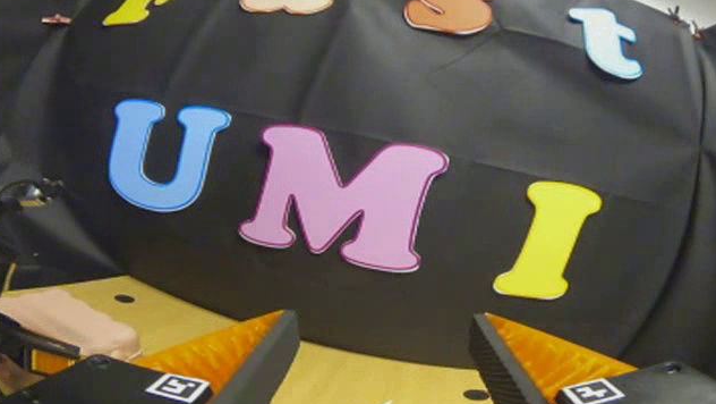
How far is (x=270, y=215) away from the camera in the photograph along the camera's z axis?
0.716m

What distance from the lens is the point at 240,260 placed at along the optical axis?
2.448 ft

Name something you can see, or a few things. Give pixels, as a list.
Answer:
- pink suitcase [61,323]

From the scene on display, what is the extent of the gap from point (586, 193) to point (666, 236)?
1.020 feet

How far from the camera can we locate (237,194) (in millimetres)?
738

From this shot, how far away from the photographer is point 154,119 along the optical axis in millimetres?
707

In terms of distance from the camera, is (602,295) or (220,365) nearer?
(220,365)

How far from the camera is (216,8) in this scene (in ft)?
2.265

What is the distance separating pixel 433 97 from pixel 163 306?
916 millimetres

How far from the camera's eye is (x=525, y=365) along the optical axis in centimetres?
9.1

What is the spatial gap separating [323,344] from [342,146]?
51.3cm

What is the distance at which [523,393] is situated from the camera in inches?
2.94

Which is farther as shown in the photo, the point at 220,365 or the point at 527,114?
the point at 527,114

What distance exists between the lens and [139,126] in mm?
700

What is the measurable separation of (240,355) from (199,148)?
743 millimetres

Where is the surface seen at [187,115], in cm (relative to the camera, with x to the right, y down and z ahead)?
(-41.5, -23.3, 72.3)

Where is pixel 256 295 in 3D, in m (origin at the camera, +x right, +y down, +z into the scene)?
(-0.239, 0.245, 0.747)
